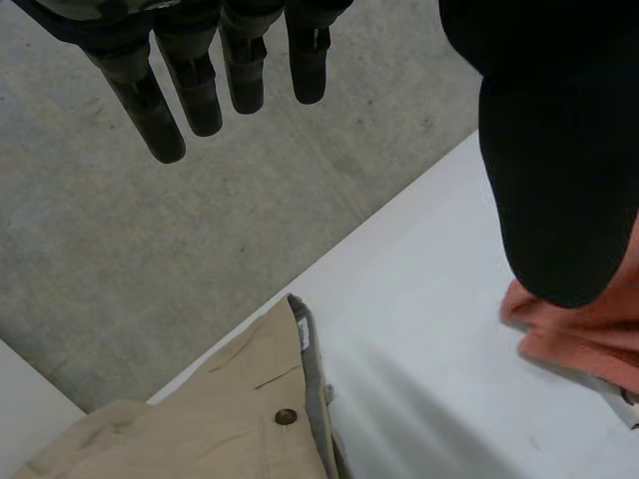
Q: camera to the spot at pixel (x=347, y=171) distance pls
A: Around 28.1in
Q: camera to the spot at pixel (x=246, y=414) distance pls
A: Around 13.1in
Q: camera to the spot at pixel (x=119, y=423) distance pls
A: Around 17.9in
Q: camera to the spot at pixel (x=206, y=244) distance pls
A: Around 25.8in
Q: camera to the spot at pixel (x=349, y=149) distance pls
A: Around 27.9in
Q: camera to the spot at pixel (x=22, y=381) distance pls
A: Around 22.0in
